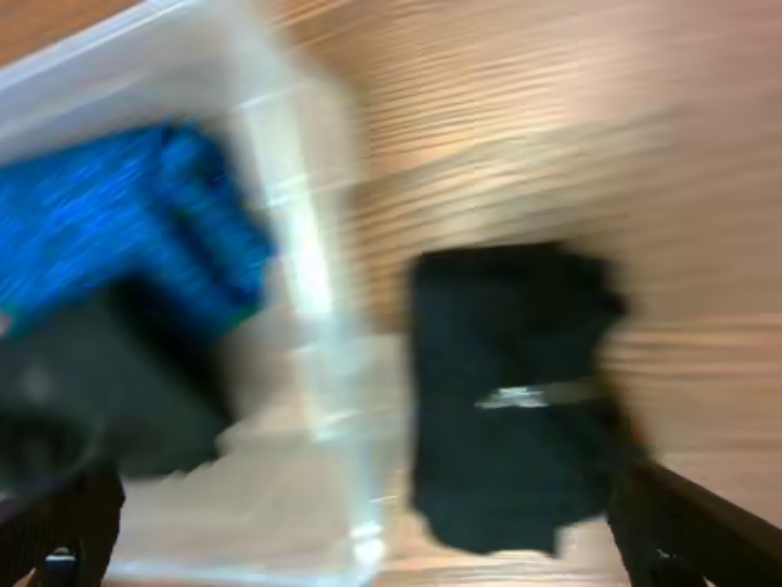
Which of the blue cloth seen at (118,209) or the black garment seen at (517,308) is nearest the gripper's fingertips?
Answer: The black garment.
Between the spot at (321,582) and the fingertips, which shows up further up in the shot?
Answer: The fingertips.
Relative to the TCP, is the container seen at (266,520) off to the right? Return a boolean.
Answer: False
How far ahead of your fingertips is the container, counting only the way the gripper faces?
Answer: About 241 mm.
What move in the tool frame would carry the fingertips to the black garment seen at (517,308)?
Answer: Right by 79 mm, down by 53 mm, forward by 179 mm.
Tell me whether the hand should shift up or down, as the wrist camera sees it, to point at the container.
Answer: Down.
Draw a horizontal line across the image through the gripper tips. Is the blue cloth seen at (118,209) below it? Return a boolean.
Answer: False.
